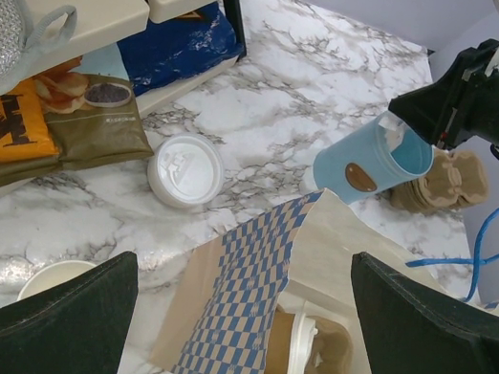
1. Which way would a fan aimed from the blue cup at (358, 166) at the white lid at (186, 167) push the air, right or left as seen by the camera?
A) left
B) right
A)
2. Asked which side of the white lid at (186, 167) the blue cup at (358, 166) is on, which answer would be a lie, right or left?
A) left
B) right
A)
